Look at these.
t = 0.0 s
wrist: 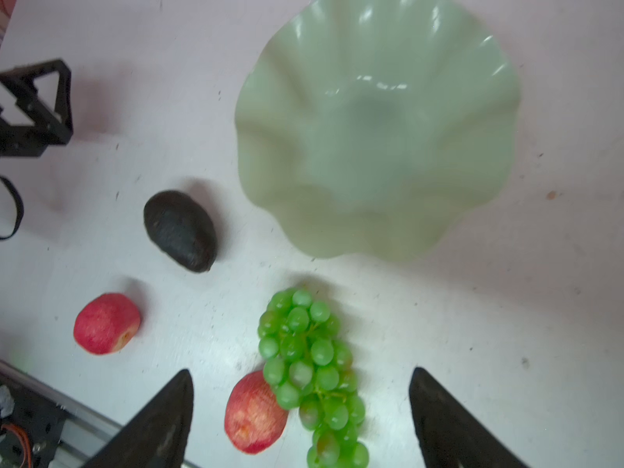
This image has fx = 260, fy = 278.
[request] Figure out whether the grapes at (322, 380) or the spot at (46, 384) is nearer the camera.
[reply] The grapes at (322, 380)
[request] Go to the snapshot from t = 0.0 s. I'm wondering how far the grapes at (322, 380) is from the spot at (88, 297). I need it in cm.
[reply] ~31.0 cm
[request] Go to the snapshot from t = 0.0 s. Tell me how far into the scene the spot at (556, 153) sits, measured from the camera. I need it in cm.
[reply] ~24.1 cm
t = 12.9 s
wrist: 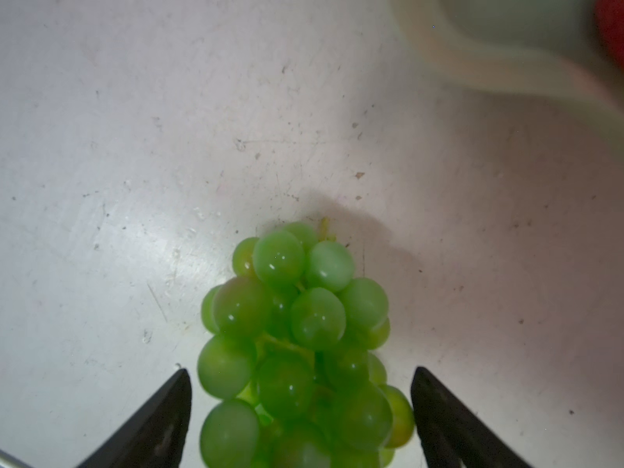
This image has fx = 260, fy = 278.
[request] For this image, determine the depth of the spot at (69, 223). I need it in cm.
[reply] ~11.9 cm
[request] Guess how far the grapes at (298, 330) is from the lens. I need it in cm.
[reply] ~8.4 cm
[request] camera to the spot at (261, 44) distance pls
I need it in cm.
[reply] ~10.9 cm
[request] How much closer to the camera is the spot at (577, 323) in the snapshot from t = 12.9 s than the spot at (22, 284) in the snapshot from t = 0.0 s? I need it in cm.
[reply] 21.5 cm
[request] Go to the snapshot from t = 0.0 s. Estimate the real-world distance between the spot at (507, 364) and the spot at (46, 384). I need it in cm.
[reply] ~50.7 cm
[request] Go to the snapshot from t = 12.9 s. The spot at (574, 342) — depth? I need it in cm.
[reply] ~13.1 cm
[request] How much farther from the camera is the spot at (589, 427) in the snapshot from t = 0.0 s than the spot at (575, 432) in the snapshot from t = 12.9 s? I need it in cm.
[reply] 7.4 cm
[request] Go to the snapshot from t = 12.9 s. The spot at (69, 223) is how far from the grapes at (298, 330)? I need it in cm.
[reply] ~12.0 cm
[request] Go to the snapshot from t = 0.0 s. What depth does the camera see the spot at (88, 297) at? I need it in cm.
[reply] ~31.9 cm
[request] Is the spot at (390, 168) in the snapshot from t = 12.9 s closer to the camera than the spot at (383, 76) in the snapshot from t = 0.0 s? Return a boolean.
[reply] True
